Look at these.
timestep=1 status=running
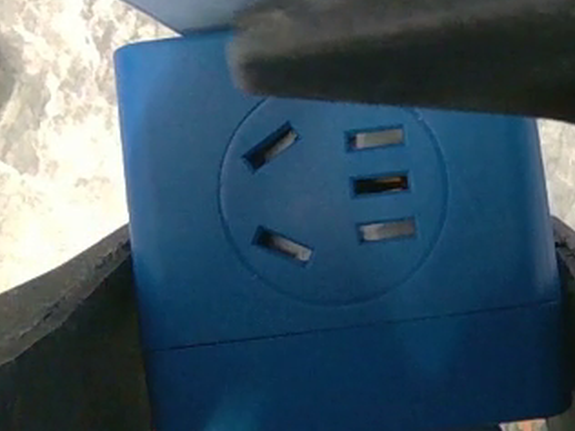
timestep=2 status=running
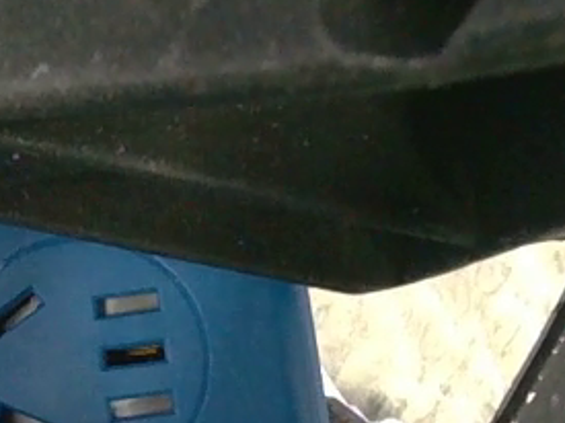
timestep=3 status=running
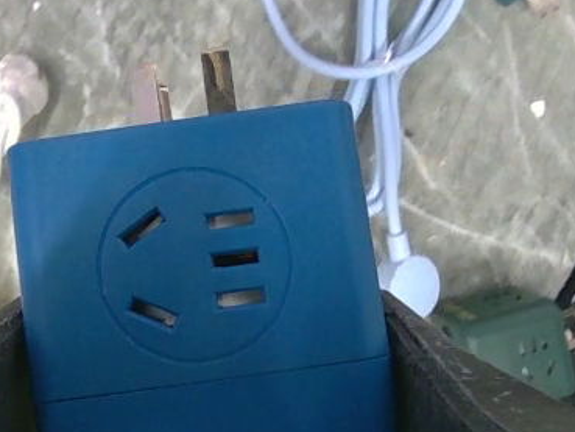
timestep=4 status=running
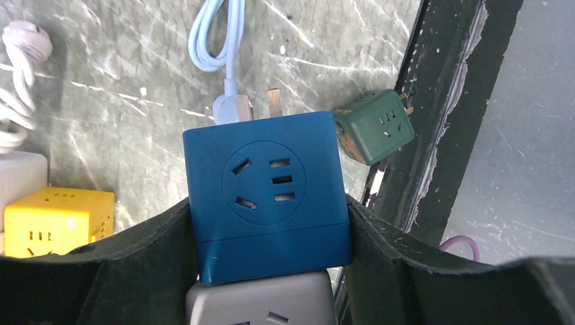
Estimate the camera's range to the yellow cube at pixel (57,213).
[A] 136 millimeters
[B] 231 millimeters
[B] 231 millimeters
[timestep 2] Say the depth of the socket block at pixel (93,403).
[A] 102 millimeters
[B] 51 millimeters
[A] 102 millimeters
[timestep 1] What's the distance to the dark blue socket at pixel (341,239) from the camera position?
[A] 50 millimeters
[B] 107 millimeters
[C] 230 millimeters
[B] 107 millimeters
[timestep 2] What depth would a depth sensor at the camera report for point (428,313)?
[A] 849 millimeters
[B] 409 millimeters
[B] 409 millimeters
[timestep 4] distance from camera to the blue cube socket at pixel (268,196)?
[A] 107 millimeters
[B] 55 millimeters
[A] 107 millimeters
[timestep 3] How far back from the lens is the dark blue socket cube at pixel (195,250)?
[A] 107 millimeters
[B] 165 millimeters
[A] 107 millimeters
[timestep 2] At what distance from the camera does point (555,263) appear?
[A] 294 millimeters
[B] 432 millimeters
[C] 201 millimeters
[B] 432 millimeters
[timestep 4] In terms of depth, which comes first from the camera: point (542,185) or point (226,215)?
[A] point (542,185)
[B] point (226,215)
[B] point (226,215)
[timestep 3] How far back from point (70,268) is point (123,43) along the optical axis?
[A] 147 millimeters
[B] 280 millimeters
[B] 280 millimeters
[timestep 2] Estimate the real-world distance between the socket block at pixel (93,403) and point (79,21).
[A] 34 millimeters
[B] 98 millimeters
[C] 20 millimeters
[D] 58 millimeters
[D] 58 millimeters
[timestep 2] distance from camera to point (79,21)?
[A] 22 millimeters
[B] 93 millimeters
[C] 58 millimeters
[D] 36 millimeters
[C] 58 millimeters
